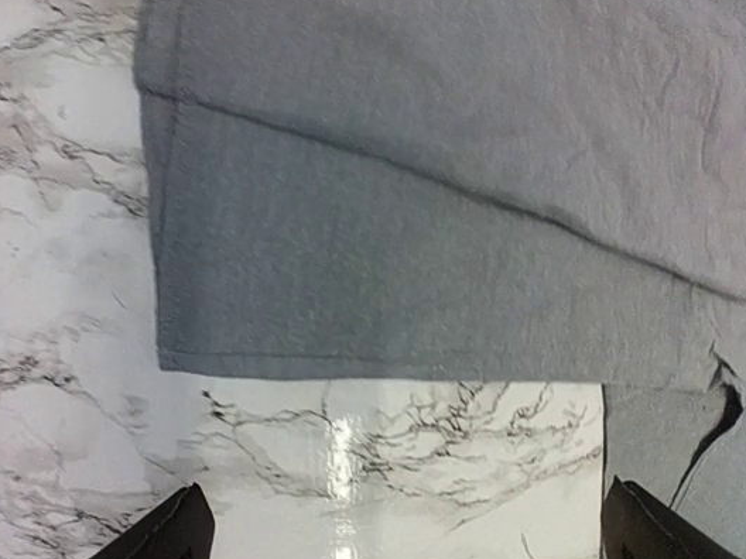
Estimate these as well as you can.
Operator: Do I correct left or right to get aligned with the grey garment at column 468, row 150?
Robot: The grey garment at column 468, row 150? right.
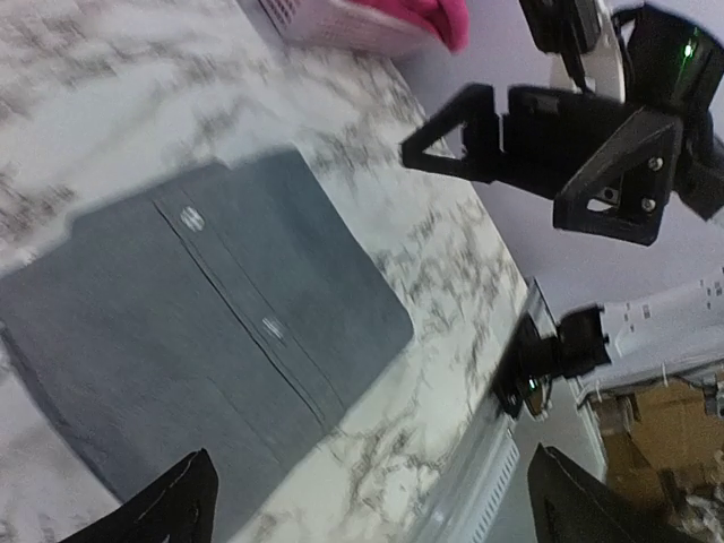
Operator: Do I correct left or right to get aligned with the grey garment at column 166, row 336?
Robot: The grey garment at column 166, row 336? left.
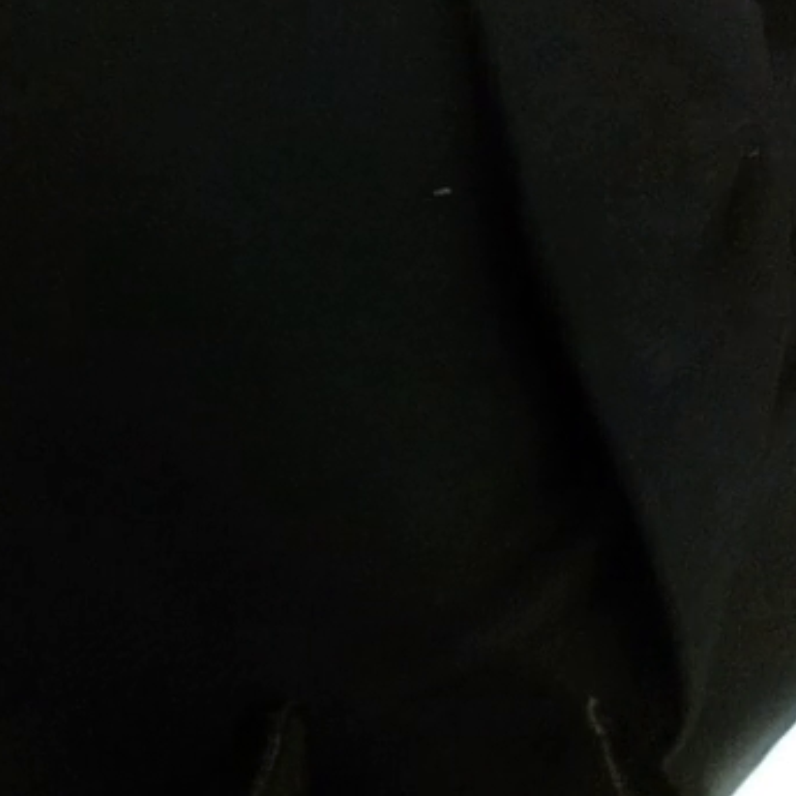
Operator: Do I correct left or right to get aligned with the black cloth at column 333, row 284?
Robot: The black cloth at column 333, row 284? left.
